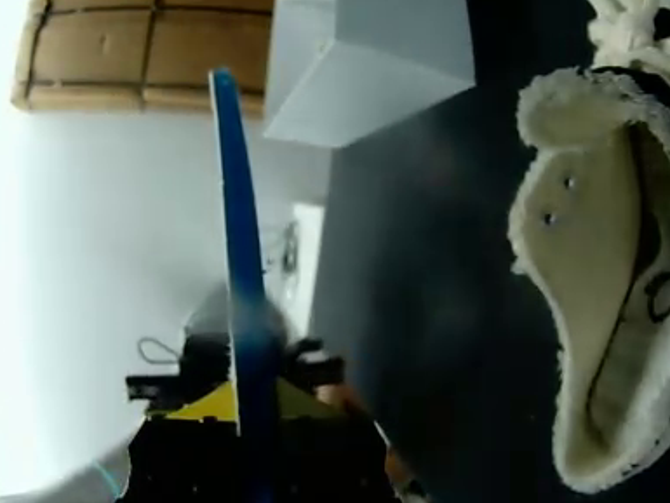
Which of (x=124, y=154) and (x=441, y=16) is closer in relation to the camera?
(x=441, y=16)

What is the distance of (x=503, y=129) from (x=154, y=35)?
1367 mm

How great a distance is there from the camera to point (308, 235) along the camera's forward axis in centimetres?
129.5

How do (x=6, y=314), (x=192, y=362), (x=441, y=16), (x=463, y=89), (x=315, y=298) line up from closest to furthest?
(x=192, y=362) < (x=441, y=16) < (x=463, y=89) < (x=315, y=298) < (x=6, y=314)

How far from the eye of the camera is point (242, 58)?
1214 millimetres

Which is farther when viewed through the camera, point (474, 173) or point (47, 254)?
point (47, 254)

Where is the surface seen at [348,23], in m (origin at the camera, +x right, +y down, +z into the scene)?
(0.019, -0.177, 0.251)

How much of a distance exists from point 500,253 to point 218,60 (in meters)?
1.286

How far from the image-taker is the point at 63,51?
3.304 feet

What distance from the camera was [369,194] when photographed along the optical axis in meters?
0.519

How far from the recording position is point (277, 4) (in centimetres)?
59.3

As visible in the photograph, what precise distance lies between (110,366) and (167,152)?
993 millimetres

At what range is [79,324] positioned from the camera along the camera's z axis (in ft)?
4.277

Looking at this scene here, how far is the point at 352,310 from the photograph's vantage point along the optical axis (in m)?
0.539

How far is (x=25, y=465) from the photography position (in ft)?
4.251

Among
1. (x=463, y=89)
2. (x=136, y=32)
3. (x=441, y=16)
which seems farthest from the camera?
(x=136, y=32)

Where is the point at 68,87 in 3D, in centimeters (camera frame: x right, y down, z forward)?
(-99.8, -65.3, 105.0)

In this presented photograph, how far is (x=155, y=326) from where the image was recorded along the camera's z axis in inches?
55.47

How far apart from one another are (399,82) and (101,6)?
1.441 meters

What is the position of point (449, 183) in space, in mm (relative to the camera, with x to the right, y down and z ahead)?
(113, -64, 343)

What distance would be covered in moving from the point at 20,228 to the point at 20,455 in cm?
137.4

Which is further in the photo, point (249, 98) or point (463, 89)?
point (249, 98)

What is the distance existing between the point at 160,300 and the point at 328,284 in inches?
40.77
